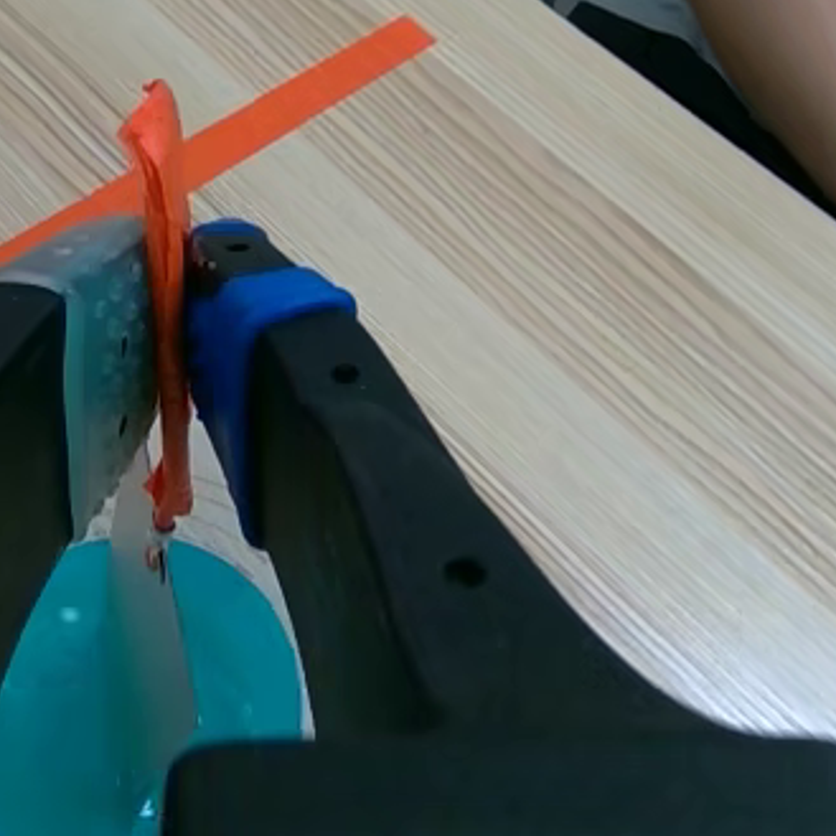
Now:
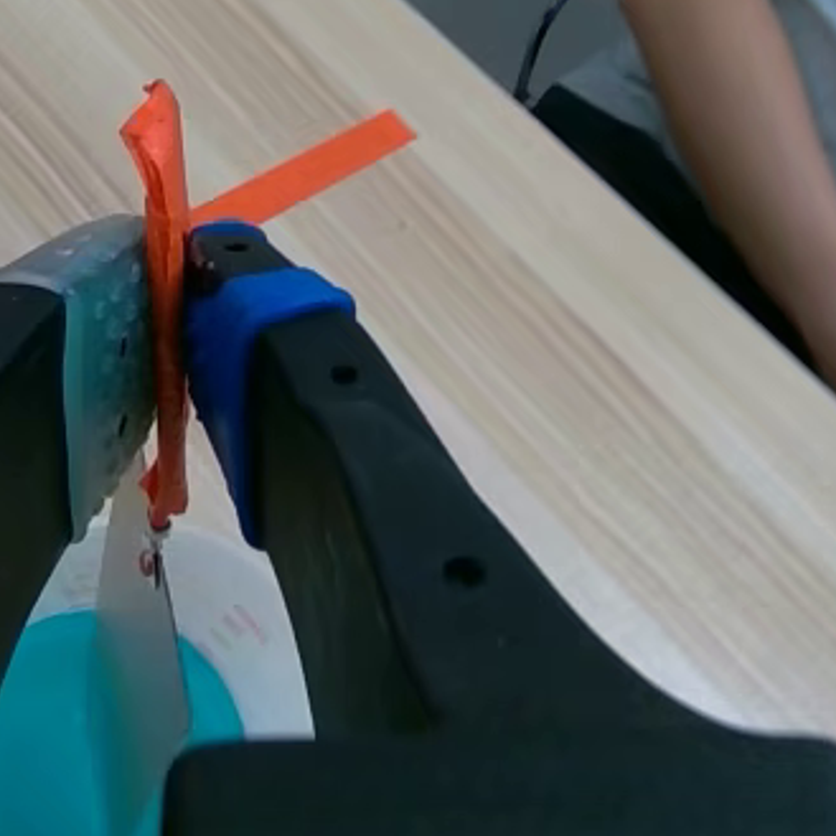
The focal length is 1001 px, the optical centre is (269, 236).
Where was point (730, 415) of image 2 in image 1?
[798, 302]
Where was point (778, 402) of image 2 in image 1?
out of view
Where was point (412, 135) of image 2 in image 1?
[432, 40]
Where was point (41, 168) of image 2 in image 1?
[40, 99]
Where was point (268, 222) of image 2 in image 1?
[283, 137]
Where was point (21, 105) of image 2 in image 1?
[15, 38]
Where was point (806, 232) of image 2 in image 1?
out of view
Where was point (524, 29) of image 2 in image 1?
out of view
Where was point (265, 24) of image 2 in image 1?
out of view
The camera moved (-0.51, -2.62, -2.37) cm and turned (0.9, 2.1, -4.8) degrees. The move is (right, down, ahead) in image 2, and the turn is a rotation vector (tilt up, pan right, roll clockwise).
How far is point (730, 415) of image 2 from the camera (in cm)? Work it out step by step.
Same point in image 1: (798, 302)
Lens distortion: small
Without the rotation = (798, 302) rotated by (-0.9, -2.1, 4.8) degrees = (745, 358)
Shift in y = 358 − 415 = -57 px
Pixels from centre = 358 − 236 = 122 px
Depth = (focal length × move down − pixels from centre × move ahead) ÷ shift = (1001 × (-2.62) − 122 × (-2.37)) ÷ (-57) = (-2622.62 − (-289.14)) ÷ (-57) = -2333.48 ÷ (-57) = 40.9 cm
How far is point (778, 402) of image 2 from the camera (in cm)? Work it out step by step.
Same point in image 1: out of view, so can't triangulate
Estimated depth ≈ 41.3 cm
